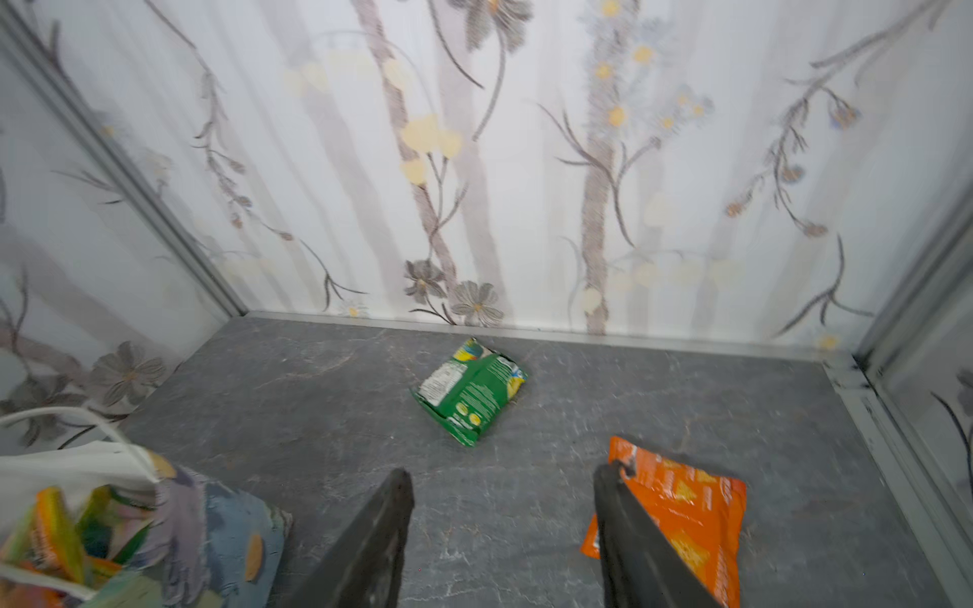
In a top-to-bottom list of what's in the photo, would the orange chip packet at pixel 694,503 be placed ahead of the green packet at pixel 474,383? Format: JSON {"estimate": "no"}
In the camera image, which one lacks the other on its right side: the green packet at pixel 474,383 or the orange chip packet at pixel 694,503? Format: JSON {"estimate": "the orange chip packet"}
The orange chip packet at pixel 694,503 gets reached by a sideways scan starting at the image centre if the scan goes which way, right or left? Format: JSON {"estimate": "right"}
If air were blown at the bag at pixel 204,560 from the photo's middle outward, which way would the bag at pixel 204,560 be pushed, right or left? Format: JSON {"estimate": "left"}
